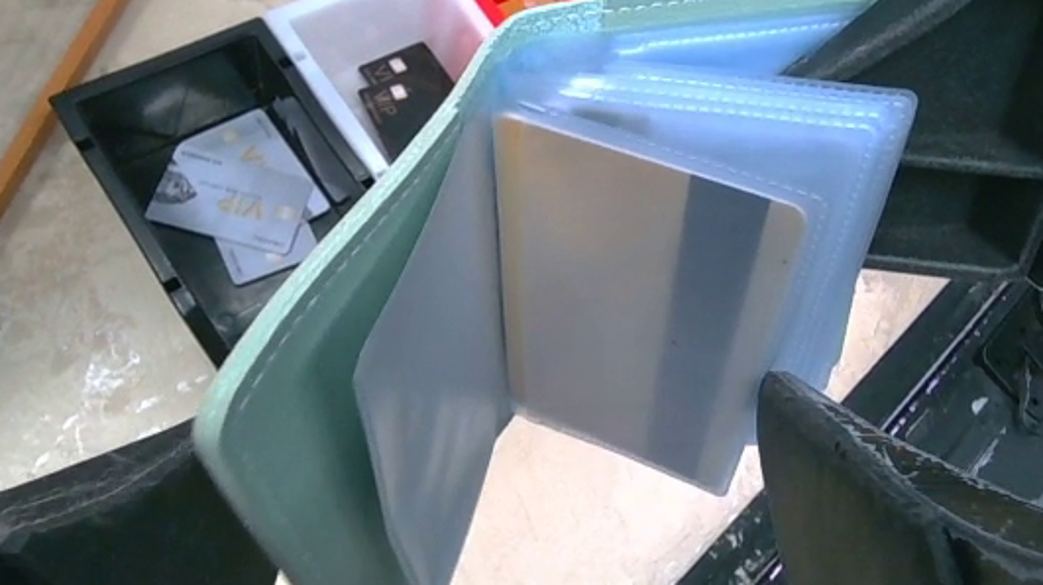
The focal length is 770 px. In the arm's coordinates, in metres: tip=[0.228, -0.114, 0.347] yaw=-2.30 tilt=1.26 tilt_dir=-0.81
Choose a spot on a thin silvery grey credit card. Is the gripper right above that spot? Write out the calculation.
Thin silvery grey credit card: at (224, 199)
Where the gripper would land: (515, 417)
Offset right in the picture ≈ -0.140 m
Offset up in the picture ≈ 0.190 m
Picture right, in the arm's axes = (cos(yaw), sin(yaw)) = (cos(-2.30), sin(-2.30)) = (-0.666, -0.746)
Picture up, in the arm's axes = (-sin(yaw), cos(yaw)) = (0.746, -0.666)
Move = offset right * picture right + offset up * picture up = -0.140 * (-0.666, -0.746) + 0.190 * (0.746, -0.666) = (0.235, -0.022) m
Target = tip + move = (0.228, -0.114) + (0.235, -0.022) = (0.463, -0.136) m
Length of the move = sqrt(0.235^2 + (-0.022)^2) = 0.236 m
Lined up (within 0.02 m)? 0.236 >= 0.02, so no
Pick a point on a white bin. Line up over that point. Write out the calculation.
White bin: at (407, 2)
Where the gripper would land: (515, 417)
Offset right in the picture ≈ -0.043 m
Offset up in the picture ≈ 0.328 m
Picture right, in the arm's axes = (cos(yaw), sin(yaw)) = (cos(-2.30), sin(-2.30)) = (-0.666, -0.746)
Picture up, in the arm's axes = (-sin(yaw), cos(yaw)) = (0.746, -0.666)
Move = offset right * picture right + offset up * picture up = -0.043 * (-0.666, -0.746) + 0.328 * (0.746, -0.666) = (0.273, -0.186) m
Target = tip + move = (0.228, -0.114) + (0.273, -0.186) = (0.501, -0.300) m
Length of the move = sqrt(0.273^2 + (-0.186)^2) = 0.330 m
Lined up to begin with (within 0.02 m)? 0.330 >= 0.02, so no
